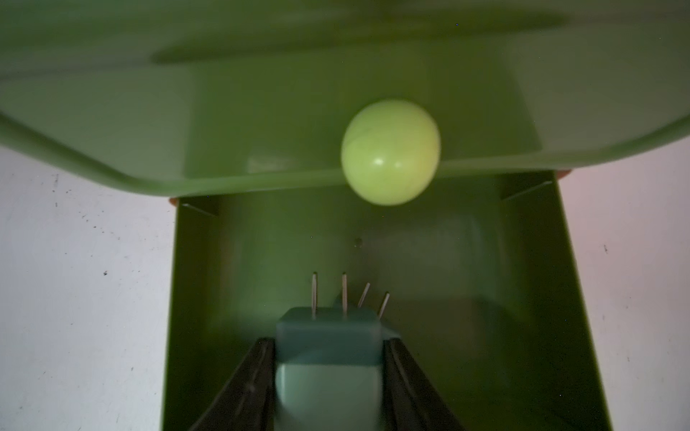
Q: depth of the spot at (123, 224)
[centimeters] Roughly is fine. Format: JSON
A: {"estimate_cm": 26}
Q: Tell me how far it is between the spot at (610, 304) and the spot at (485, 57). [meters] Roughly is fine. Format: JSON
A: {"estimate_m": 0.30}
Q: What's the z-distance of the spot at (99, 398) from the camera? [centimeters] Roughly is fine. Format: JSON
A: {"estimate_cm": 22}
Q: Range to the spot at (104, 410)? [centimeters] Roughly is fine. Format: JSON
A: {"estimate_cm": 22}
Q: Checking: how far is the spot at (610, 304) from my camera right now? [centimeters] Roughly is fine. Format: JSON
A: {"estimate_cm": 22}
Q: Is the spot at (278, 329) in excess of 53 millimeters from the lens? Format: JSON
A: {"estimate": true}
